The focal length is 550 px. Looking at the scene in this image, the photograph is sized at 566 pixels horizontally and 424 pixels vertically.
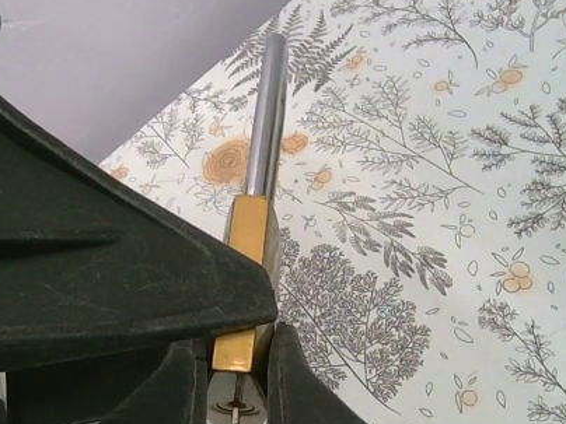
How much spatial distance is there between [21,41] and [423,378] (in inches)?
16.55

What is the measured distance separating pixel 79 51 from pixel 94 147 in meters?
0.10

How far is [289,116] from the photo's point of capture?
1.414 ft

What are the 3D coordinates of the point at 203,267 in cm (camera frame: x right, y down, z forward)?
(-1.7, 1.2, 11.4)

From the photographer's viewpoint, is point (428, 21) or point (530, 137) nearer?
point (530, 137)

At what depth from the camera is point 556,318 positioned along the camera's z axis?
0.872 feet

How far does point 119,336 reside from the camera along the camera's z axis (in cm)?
10.2

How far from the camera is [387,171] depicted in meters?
0.36

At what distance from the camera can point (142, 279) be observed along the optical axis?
0.11m

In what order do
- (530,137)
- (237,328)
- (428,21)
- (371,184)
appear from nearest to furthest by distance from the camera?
(237,328) → (530,137) → (371,184) → (428,21)

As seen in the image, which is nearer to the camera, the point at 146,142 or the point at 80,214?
the point at 80,214

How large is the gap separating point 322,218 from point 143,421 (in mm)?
288

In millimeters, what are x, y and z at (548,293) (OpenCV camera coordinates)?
(130, 40, 274)

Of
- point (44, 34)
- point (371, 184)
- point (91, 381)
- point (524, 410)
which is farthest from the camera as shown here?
point (44, 34)

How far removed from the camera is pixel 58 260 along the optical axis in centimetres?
10.8

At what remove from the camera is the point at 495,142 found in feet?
1.11

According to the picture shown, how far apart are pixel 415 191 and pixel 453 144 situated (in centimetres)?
3.8

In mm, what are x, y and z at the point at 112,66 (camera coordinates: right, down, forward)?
(-159, -136, 519)

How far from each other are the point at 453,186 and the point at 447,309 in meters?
0.08

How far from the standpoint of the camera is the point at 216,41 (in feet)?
1.82

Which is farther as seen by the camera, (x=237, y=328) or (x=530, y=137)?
(x=530, y=137)

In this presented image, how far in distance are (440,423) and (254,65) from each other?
13.35 inches

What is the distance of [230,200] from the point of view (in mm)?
407
